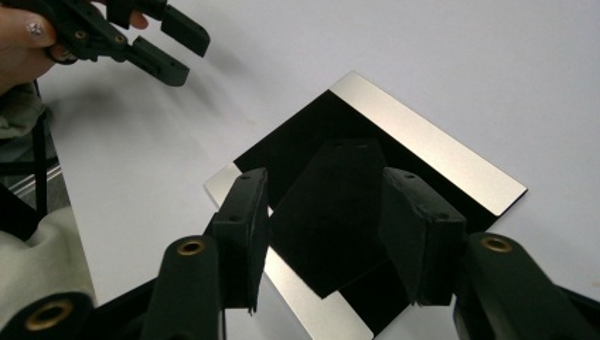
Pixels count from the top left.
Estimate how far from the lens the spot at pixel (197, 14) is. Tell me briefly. The range from the camera to the spot at pixel (197, 14) is 14.5 inches.
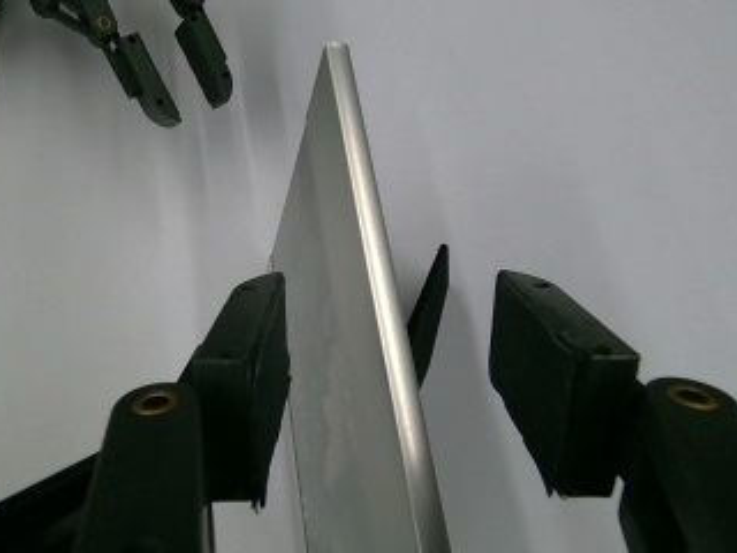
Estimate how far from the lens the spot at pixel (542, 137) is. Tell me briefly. The range from the camera to the spot at pixel (542, 137) is 12.0 inches.
